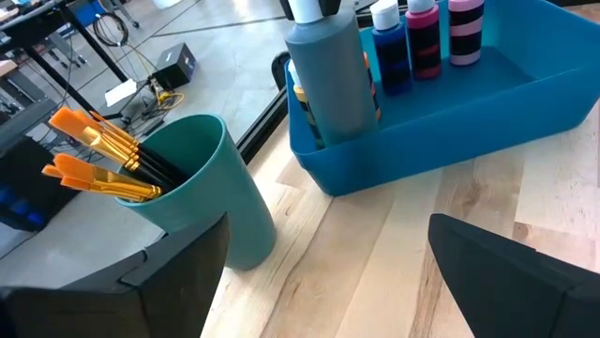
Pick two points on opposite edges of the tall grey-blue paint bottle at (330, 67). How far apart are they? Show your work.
Physical size ≈ 4.8 cm
Edge pixels: (297, 75), (364, 60)
Size in the image = √((364 − 297)² + (75 − 60)²) = 69 px
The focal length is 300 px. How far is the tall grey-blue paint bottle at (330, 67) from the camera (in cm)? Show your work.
Depth = focal length × physical size ÷ size in the image = 300 × 4.8 ÷ 69 = 20.9 cm
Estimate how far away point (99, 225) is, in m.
1.855
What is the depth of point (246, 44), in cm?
302.3
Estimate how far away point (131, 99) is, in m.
2.802
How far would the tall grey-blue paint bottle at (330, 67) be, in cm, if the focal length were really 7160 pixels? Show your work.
Depth = focal length × physical size ÷ size in the image = 7160 × 4.8 ÷ 69 = 498.1 cm
